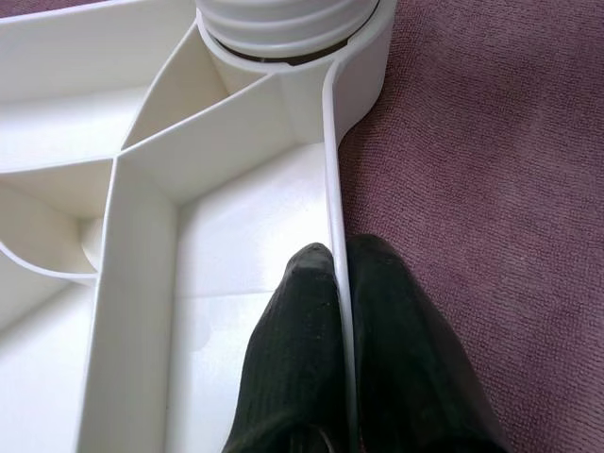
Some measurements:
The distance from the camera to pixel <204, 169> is 14 cm.
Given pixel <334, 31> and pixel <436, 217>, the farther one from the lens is pixel <436, 217>.
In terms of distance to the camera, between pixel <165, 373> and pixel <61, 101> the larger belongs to pixel <61, 101>.
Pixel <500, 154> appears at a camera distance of 13 cm.
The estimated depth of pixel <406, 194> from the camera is 13 cm.
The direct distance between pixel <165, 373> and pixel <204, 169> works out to 7 cm.
